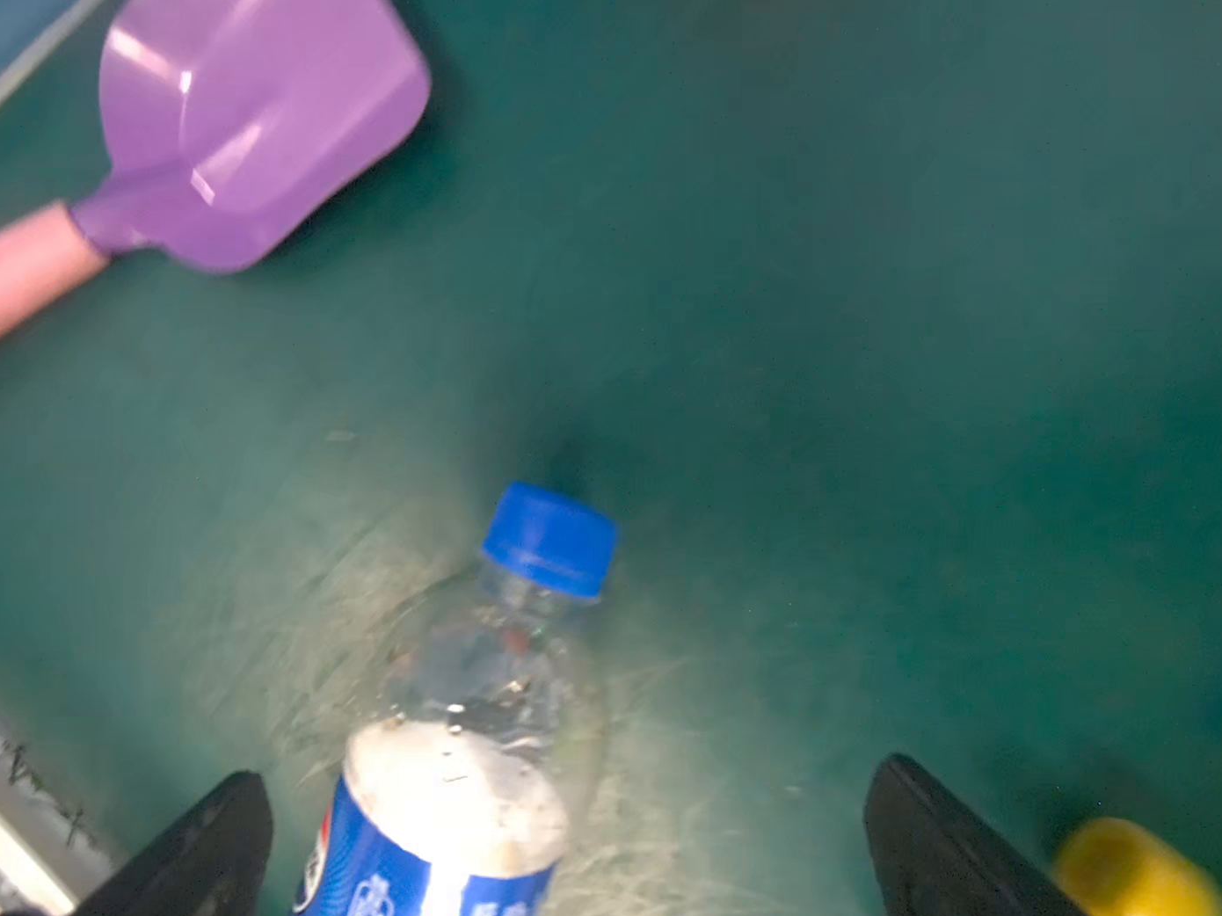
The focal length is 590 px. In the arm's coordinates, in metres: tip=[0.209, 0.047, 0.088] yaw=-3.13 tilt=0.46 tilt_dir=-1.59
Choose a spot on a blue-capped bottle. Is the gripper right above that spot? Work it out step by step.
Blue-capped bottle: pixel (476, 742)
Spot straight below the gripper: (554, 681)
Offset right in the picture: about -0.016 m
Offset up in the picture: about -0.010 m
Picture right, in the arm's axes = (cos(yaw), sin(yaw)) = (cos(-3.13), sin(-3.13)) = (-1.000, -0.012)
Picture up, in the arm's axes = (-sin(yaw), cos(yaw)) = (0.012, -1.000)
Move = offset right * picture right + offset up * picture up = -0.016 * (-1.000, -0.012) + (-0.010) * (0.012, -1.000) = (0.016, 0.010) m
Target = tip + move = (0.209, 0.047) + (0.016, 0.010) = (0.225, 0.057) m
Length of the move = sqrt(0.016^2 + 0.010^2) = 0.019 m
Lined up (within 0.02 m)? 0.019 < 0.02, so yes
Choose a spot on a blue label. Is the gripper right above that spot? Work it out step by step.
Blue label: pixel (371, 885)
Spot straight below the gripper: (554, 681)
Offset right in the picture: about -0.037 m
Offset up in the picture: about -0.036 m
Picture right, in the arm's axes = (cos(yaw), sin(yaw)) = (cos(-3.13), sin(-3.13)) = (-1.000, -0.012)
Picture up, in the arm's axes = (-sin(yaw), cos(yaw)) = (0.012, -1.000)
Move = offset right * picture right + offset up * picture up = -0.037 * (-1.000, -0.012) + (-0.036) * (0.012, -1.000) = (0.037, 0.036) m
Target = tip + move = (0.209, 0.047) + (0.037, 0.036) = (0.246, 0.083) m
Length of the move = sqrt(0.037^2 + 0.036^2) = 0.052 m
Lined up (within 0.02 m)? 0.052 >= 0.02, so no
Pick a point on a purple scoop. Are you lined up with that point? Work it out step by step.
Purple scoop: pixel (265, 83)
Spot straight below the gripper: (554, 681)
Offset right in the picture: about -0.074 m
Offset up in the picture: about 0.138 m
Picture right, in the arm's axes = (cos(yaw), sin(yaw)) = (cos(-3.13), sin(-3.13)) = (-1.000, -0.012)
Picture up, in the arm's axes = (-sin(yaw), cos(yaw)) = (0.012, -1.000)
Move = offset right * picture right + offset up * picture up = -0.074 * (-1.000, -0.012) + 0.138 * (0.012, -1.000) = (0.076, -0.137) m
Target = tip + move = (0.209, 0.047) + (0.076, -0.137) = (0.285, -0.090) m
Length of the move = sqrt(0.076^2 + (-0.137)^2) = 0.157 m
Lined up (within 0.02 m)? 0.157 >= 0.02, so no
